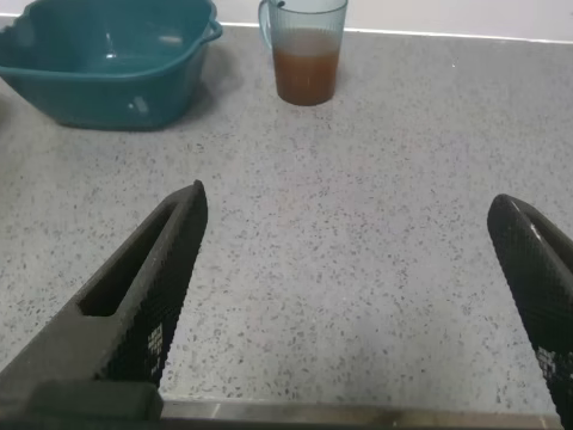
[request] Fingers open to 0.05m. Is the reddish-brown liquid too wide for them? (Y/N)
[reply] Y
[request] Going from the cup @ [301, 23] to the reddish-brown liquid @ [307, 49], what are the camera-frame left/right, up/down and forward/back distances?
[reply] 0.006m to the right / 0.018m down / 0.020m forward
